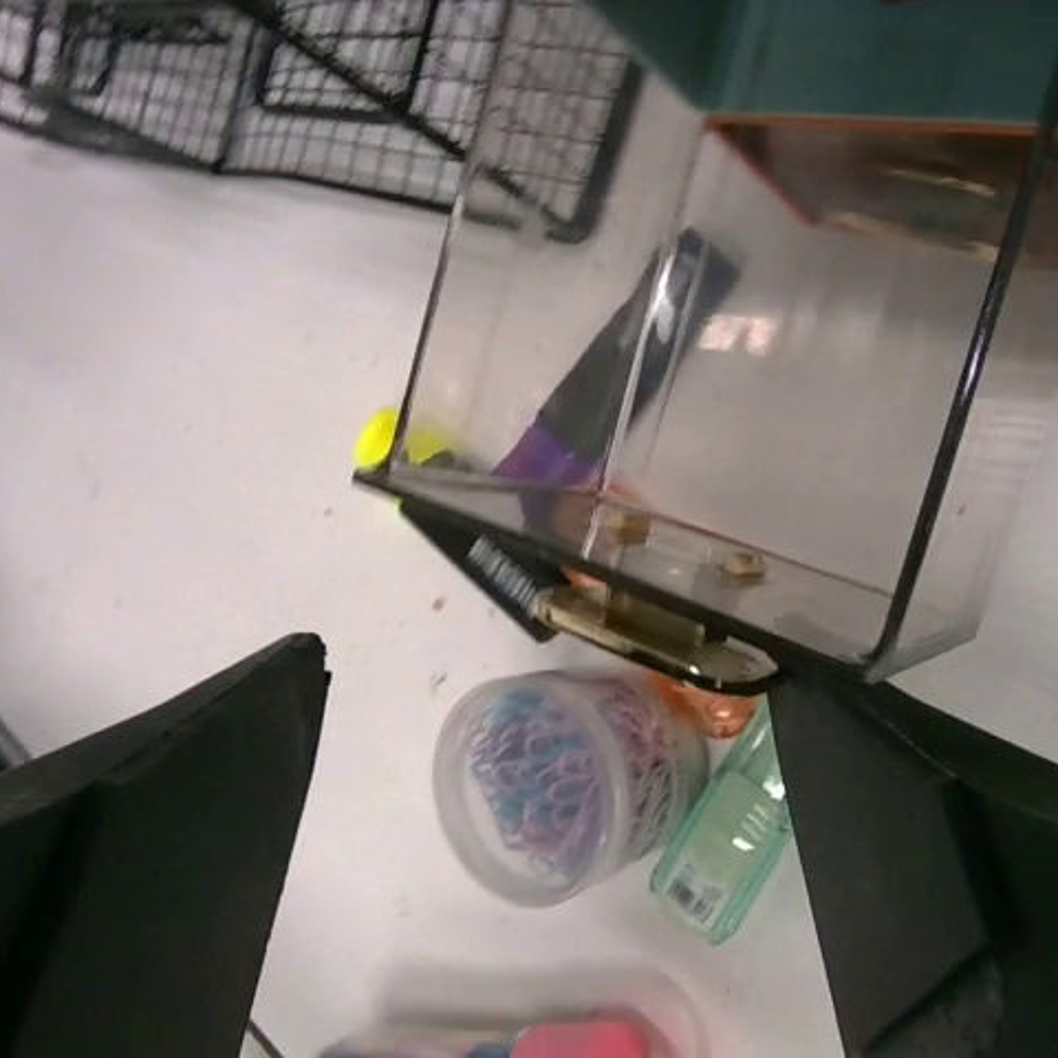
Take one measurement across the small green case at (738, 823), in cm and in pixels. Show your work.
Actual size ≈ 2.5 cm
Edge pixels: (699, 798), (781, 850)
Size in pixels = √((781 - 699)² + (850 - 798)²) = 97 px
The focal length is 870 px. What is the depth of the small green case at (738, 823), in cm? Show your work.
Distance from the camera = focal length · actual size / size in pixels = 870 · 2.5 / 97 = 22.4 cm
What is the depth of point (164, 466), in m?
0.42
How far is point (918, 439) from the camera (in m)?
0.22
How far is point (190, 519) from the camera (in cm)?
40.1
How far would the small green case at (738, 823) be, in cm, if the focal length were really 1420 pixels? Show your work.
Distance from the camera = focal length · actual size / size in pixels = 1420 · 2.5 / 97 = 36.6 cm
